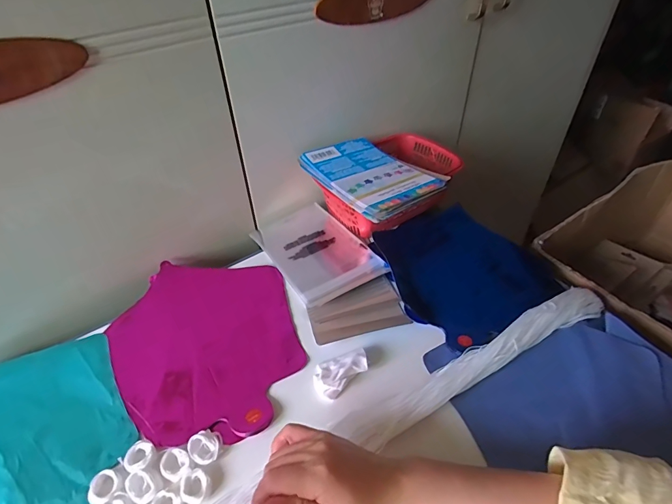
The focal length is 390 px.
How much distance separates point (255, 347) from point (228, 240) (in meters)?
0.320

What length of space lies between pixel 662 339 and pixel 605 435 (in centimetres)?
19.9

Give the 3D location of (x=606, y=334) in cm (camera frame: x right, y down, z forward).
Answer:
(32.1, 9.9, 46.5)

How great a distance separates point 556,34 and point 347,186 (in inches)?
26.55

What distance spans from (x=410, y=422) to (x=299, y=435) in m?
0.114

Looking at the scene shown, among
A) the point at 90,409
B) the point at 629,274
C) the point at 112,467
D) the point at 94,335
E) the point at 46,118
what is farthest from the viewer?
the point at 629,274

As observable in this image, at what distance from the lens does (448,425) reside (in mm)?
386

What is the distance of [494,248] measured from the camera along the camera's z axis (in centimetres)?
55.8

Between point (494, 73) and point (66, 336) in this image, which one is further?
point (494, 73)

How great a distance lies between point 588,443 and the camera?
1.234ft

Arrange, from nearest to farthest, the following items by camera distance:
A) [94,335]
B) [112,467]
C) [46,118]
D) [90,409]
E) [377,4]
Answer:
[112,467] → [90,409] → [94,335] → [377,4] → [46,118]

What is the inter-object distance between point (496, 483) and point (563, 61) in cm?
91.7

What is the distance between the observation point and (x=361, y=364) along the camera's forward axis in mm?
413

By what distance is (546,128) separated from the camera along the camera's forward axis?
3.455ft

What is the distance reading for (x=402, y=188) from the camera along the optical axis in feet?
1.656

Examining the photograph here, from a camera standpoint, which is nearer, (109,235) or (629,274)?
(109,235)

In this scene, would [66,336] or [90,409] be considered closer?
[90,409]

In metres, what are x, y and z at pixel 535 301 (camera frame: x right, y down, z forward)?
(0.265, 0.066, 0.519)

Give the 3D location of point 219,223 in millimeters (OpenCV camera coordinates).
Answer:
(-214, -53, 716)

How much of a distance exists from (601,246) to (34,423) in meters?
1.005

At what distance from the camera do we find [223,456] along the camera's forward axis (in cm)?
36.1

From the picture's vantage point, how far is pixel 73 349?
454mm

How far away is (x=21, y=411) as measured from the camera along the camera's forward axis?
39.8cm
